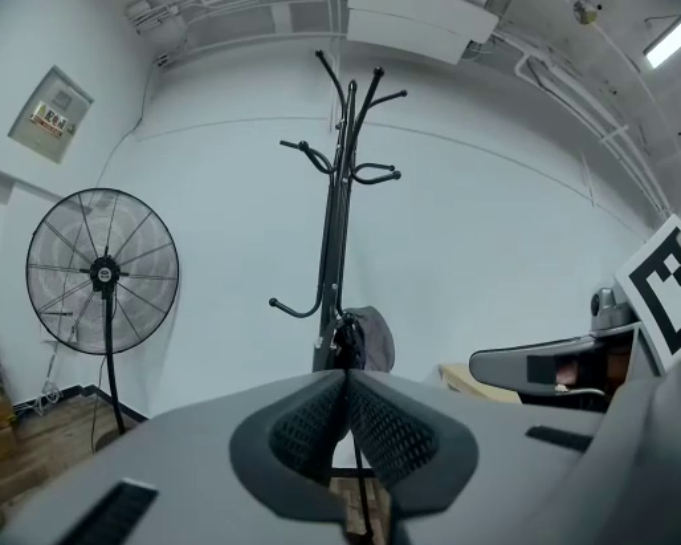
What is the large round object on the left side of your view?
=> A standing fan
distance camera the black coat rack at (337, 200)
Answer in mm.
=> 460 millimeters
Please estimate how far the black coat rack at (337, 200) lies from the surface at (296, 215). Answer in mm.
=> 691 millimeters
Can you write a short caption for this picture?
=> A gripper faces a black coat stand in front of a pale wall.
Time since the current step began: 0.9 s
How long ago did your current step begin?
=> 0.9 seconds ago
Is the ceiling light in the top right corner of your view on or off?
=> The ceiling light is on.
